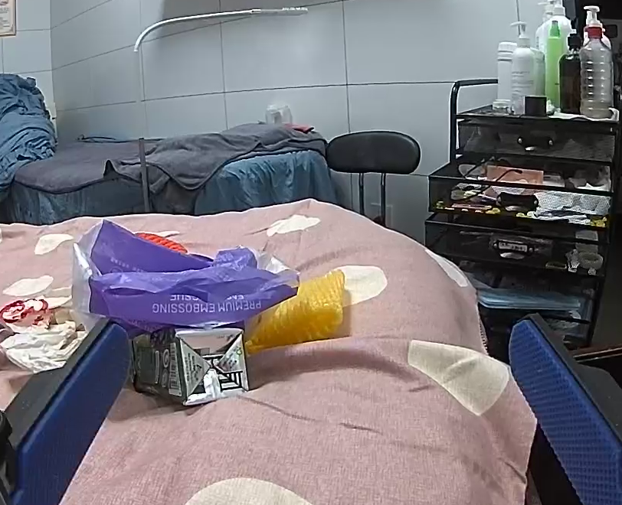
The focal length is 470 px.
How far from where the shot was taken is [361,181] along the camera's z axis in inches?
60.21

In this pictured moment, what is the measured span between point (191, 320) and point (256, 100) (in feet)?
5.388

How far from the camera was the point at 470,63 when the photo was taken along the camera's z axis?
1276mm

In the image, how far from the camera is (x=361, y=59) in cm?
147.7

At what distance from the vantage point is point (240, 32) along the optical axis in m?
1.731

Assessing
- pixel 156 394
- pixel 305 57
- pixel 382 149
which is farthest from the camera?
pixel 305 57

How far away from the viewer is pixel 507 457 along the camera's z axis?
248 millimetres

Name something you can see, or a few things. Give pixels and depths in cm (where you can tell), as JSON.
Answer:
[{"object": "carton", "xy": [191, 362], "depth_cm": 27.1}, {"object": "yellow net", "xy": [302, 312]}, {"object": "massage bed", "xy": [171, 171], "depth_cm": 113.4}, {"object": "purple bag", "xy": [171, 285], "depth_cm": 27.9}, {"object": "stool", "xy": [374, 155], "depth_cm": 143.6}, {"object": "black trolley", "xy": [531, 186], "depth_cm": 70.2}]

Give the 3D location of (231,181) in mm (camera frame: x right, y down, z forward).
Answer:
(-200, -177, 1169)

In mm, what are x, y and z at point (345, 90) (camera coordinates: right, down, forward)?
(117, -555, 1552)

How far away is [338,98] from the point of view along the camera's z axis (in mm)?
1575

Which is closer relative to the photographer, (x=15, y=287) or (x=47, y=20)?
(x=15, y=287)

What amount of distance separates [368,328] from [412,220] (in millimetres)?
1226

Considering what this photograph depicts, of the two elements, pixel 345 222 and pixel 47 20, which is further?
pixel 47 20

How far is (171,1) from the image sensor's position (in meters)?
1.909

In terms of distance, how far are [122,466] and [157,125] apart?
2.225 metres

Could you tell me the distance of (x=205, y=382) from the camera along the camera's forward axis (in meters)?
0.276

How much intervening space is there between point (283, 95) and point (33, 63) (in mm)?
2127
